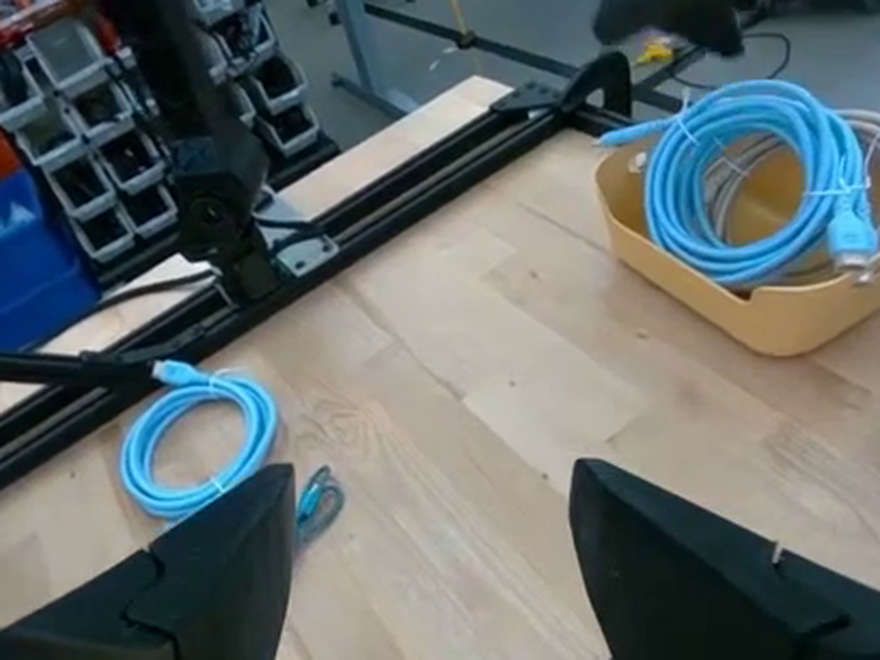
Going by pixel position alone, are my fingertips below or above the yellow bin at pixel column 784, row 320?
Below.

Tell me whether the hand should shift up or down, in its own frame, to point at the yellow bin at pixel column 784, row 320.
down

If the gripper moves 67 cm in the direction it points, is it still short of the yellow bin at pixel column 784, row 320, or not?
No.

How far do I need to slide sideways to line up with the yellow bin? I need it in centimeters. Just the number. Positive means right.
+25.2

